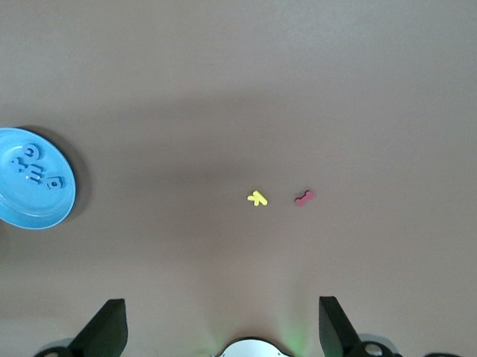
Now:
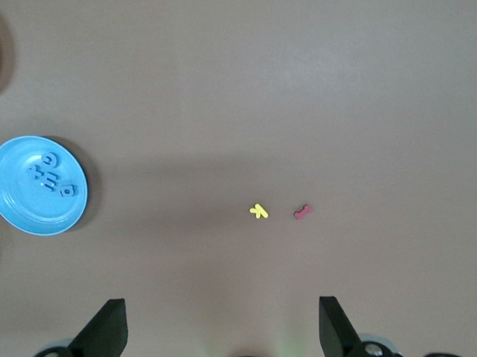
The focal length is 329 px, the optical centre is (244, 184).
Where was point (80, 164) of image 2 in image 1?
[64, 155]
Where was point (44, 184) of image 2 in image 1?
[29, 177]
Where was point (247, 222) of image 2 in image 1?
[246, 210]
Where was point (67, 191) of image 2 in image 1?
[54, 183]
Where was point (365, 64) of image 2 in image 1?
[375, 32]
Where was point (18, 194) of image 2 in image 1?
[4, 188]
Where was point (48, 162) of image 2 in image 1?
[30, 153]
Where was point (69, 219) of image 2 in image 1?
[59, 212]
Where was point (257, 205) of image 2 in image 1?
[255, 193]
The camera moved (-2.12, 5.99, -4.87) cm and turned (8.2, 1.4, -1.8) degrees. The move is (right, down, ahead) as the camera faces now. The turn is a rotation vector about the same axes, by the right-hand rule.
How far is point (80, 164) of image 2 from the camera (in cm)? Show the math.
Match in image 1: (64, 155)
Lens distortion: small
With the camera's turn undone = (64, 155) rotated by (-8.2, -1.4, 1.8) degrees = (54, 196)
Disparity in y = 196 - 164 = 32 px
Pixels from centre = 196 - 184 = 12 px
Depth = (focal length × move down - pixels from centre × move ahead) / disparity = (329 × 5.99 - 12 × (-4.87)) / 32 = (1970.71 - (-58.44)) / 32 = 2029.15 / 32 = 63.4 cm
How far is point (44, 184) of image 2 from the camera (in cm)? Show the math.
Match in image 1: (29, 177)
Lens distortion: small
With the camera's turn undone = (29, 177) rotated by (-8.2, -1.4, 1.8) degrees = (16, 217)
Disparity in y = 217 - 184 = 33 px
Pixels from centre = 217 - 184 = 33 px
Depth = (focal length × move down - pixels from centre × move ahead) / disparity = (329 × 5.99 - 33 × (-4.87)) / 33 = (1970.71 - (-160.71)) / 33 = 2131.42 / 33 = 64.6 cm
